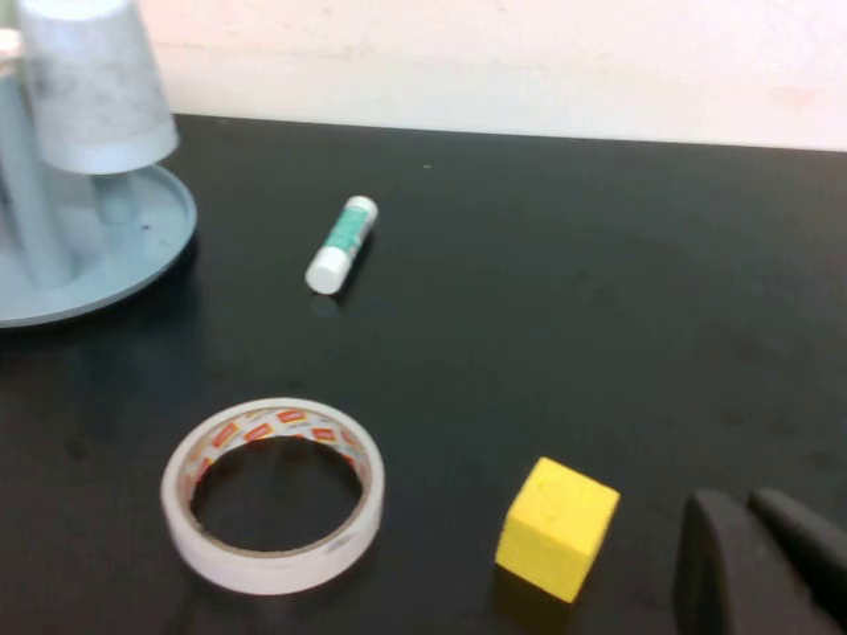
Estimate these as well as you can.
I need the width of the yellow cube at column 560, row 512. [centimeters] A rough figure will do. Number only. 4
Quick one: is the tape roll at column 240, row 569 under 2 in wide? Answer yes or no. No.
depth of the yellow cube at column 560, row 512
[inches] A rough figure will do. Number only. 13
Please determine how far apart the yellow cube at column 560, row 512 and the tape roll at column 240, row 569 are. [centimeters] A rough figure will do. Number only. 13
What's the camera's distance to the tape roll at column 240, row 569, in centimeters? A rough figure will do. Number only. 31
